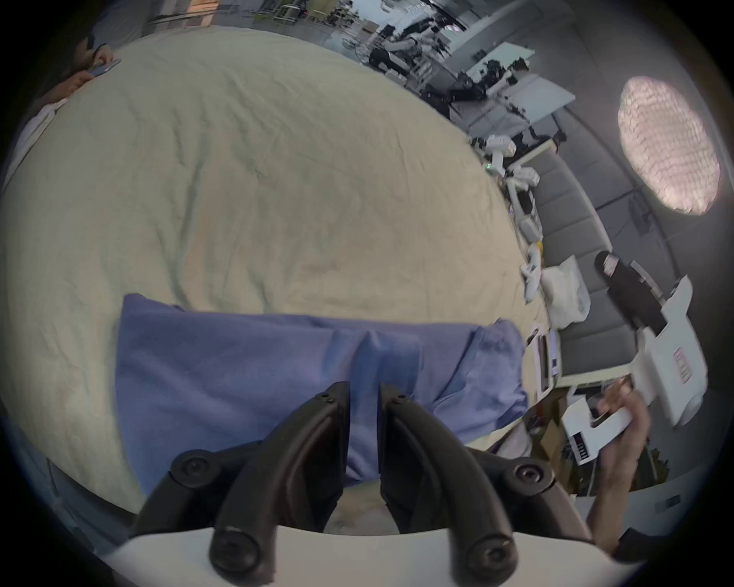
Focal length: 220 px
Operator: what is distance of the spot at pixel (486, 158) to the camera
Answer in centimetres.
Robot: About 79.3 cm
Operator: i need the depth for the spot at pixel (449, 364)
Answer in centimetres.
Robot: About 20.6 cm
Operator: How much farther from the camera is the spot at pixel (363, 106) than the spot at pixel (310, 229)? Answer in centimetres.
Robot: About 14.8 cm
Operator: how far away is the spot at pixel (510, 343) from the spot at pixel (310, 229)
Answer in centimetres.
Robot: About 27.5 cm
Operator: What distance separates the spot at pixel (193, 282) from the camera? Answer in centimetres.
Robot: About 12.4 cm
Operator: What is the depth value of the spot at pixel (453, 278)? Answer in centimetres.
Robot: About 29.3 cm
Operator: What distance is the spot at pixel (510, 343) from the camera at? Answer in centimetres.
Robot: About 24.0 cm
